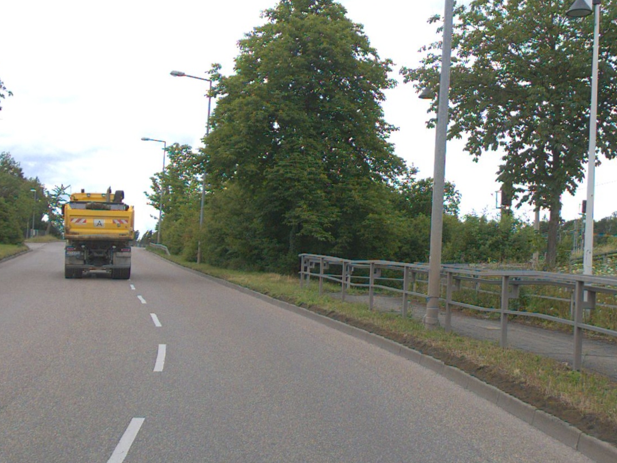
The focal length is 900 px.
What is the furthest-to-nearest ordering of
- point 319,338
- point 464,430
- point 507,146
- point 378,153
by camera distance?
point 378,153
point 507,146
point 319,338
point 464,430

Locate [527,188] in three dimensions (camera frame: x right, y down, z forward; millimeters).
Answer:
(5485, -1034, 22390)

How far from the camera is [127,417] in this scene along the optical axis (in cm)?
828

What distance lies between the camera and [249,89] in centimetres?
3337

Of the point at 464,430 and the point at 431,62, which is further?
the point at 431,62

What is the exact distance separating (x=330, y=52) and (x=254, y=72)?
3.93 m

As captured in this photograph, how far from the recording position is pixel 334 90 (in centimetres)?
3524

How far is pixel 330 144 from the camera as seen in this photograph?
3479 cm

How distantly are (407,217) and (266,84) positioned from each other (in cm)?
1098

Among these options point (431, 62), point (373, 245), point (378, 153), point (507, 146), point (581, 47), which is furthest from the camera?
point (373, 245)

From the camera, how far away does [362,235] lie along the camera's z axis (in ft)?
121

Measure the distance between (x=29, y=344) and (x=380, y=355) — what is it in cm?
555

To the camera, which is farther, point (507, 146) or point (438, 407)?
point (507, 146)

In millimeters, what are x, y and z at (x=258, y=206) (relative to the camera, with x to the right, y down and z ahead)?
(-1977, -944, 35633)

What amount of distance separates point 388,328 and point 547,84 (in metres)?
9.95

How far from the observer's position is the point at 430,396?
31.2ft

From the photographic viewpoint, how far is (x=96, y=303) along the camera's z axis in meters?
23.0

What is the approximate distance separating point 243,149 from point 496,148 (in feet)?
43.3

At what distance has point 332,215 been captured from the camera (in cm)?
3363

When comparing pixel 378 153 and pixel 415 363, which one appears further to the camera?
pixel 378 153

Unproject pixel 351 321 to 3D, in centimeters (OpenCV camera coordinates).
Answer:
(81, 161, 1674)

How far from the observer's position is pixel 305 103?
119 feet

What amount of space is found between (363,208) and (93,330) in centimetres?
1977
